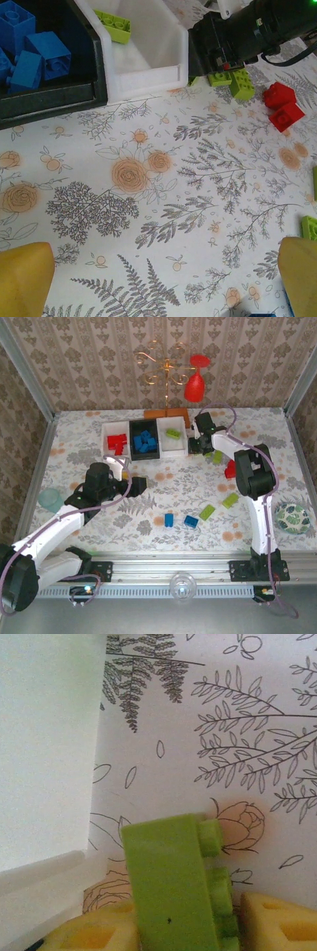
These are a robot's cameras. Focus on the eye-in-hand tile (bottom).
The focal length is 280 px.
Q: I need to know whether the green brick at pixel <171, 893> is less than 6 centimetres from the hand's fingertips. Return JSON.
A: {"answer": true}
